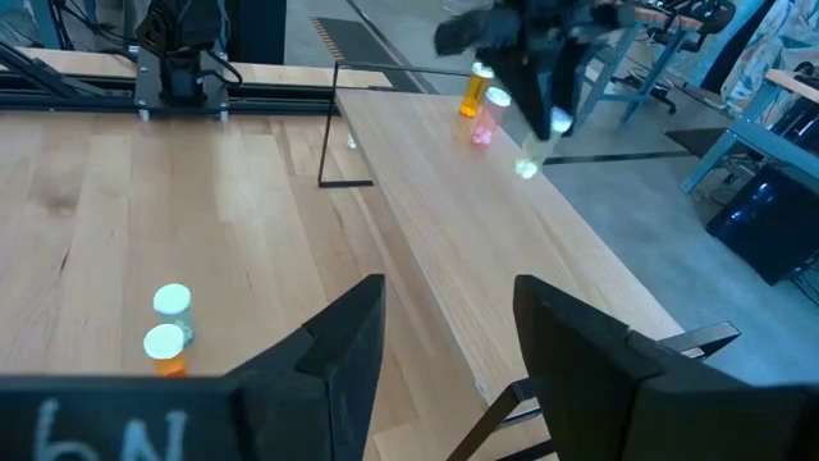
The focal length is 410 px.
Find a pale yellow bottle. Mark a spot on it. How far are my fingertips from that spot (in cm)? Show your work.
Where the fingertips would meet: pixel (448, 297), depth ≈ 10.9 cm
Pale yellow bottle: pixel (539, 149), depth ≈ 36.5 cm
Forward = object depth - fingertip depth = 36.5 - 10.9 = 25.6 cm
Right of the fingertips ≈ 10.6 cm
Down from the fingertips ≈ -8.9 cm
Total distance = sqrt(forward^2 + right^2 + down^2) = sqrt(25.6^2 + 10.6^2 + (-8.9)^2) = 29.1 cm
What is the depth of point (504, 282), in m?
0.319
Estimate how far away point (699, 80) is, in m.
4.145
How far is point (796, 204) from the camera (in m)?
2.153
